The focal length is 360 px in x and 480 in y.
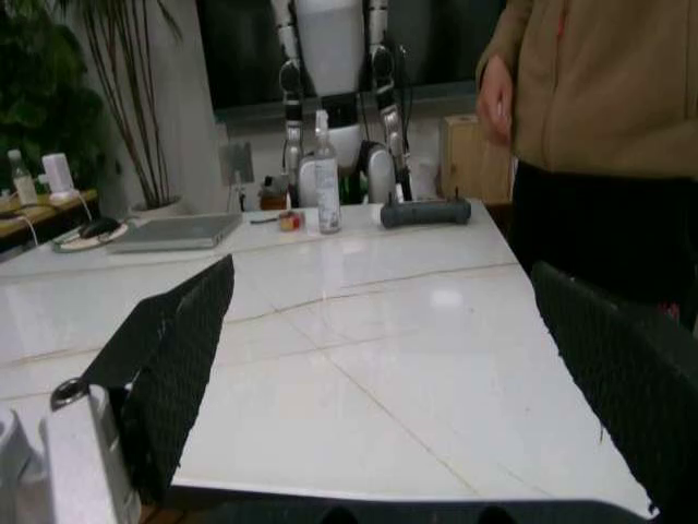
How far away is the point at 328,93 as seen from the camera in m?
1.109

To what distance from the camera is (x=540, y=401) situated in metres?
0.397

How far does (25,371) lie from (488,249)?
2.706 feet

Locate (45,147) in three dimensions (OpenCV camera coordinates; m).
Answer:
(-2.015, -0.589, 2.349)

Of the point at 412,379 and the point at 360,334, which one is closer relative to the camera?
the point at 412,379

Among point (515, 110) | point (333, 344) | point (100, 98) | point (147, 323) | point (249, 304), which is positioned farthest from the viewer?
point (100, 98)

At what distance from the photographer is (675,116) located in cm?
54.8

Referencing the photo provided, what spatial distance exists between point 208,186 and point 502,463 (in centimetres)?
293.3

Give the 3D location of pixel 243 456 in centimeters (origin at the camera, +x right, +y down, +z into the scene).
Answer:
(-11.0, 15.4, 37.8)

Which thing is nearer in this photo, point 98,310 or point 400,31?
point 98,310

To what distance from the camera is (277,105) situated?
2466 millimetres

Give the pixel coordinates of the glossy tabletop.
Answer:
(371, 370)

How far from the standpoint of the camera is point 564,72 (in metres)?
0.677

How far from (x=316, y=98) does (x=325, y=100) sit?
36 mm

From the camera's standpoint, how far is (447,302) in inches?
22.83

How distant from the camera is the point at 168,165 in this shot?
2.915 m

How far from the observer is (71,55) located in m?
2.376

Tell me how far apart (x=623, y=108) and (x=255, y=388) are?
0.676 metres
